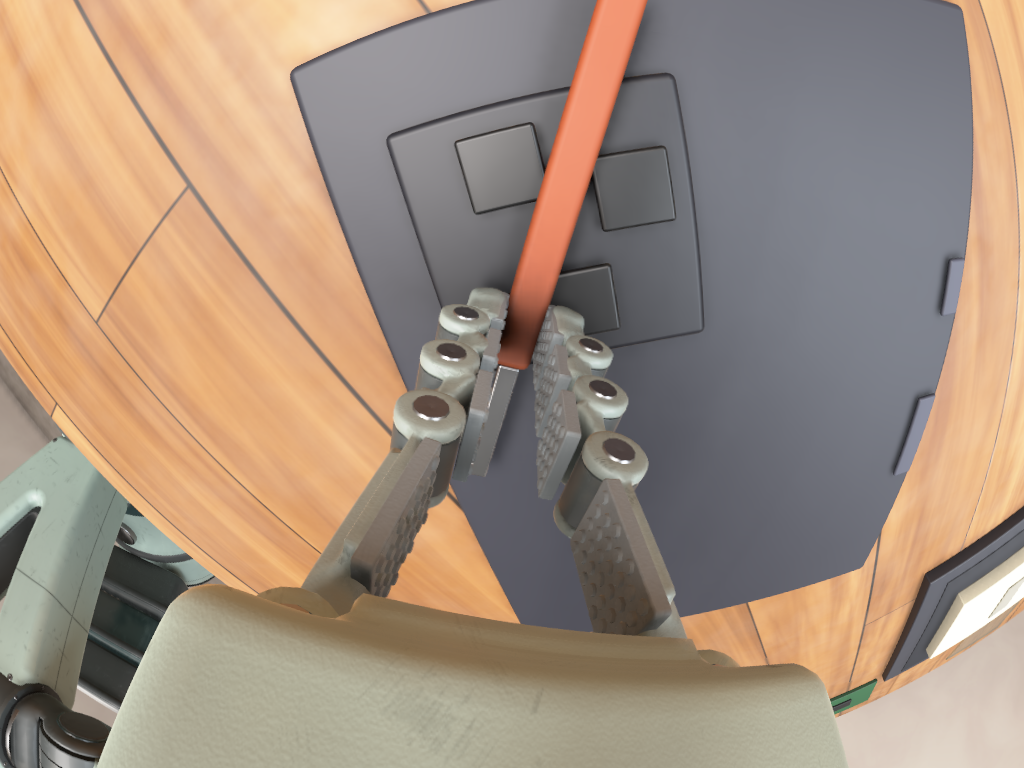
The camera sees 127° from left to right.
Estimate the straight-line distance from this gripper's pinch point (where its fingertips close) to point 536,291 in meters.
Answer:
0.021

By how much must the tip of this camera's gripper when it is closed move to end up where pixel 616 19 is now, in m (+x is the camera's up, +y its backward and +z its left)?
(0.092, 0.049, -0.027)

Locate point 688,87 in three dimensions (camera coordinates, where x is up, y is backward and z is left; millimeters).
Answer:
(98, -123, -58)

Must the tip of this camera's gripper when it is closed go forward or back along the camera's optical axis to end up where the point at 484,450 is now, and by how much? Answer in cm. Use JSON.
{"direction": "forward", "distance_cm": 4.5}

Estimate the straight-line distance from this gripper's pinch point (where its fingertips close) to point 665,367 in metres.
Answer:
0.070

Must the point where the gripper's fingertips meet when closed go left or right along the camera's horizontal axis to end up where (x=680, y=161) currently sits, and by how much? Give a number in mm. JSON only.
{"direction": "right", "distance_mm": 53}

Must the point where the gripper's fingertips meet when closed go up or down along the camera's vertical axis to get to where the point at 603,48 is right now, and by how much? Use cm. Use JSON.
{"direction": "up", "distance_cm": 8.5}

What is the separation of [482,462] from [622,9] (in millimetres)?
178

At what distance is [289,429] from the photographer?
221 mm

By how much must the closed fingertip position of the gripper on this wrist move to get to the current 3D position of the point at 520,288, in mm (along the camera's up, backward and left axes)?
(21, -2, 0)

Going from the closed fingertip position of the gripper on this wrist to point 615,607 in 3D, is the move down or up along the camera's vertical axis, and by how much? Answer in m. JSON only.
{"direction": "down", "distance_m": 0.051}

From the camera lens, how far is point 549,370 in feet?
0.432

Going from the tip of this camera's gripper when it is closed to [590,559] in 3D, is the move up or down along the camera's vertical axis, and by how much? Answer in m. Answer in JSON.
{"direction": "down", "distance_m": 0.047}

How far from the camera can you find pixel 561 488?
0.734ft

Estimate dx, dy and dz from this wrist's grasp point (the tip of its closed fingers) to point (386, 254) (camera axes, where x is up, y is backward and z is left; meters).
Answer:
(0.037, -0.012, 0.049)

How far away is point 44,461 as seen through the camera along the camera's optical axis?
0.378 m

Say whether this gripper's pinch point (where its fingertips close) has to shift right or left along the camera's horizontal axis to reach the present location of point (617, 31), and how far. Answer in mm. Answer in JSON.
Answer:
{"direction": "right", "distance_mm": 27}

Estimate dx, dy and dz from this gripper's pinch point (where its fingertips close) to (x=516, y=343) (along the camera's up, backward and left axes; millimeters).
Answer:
(3, -14, 1)
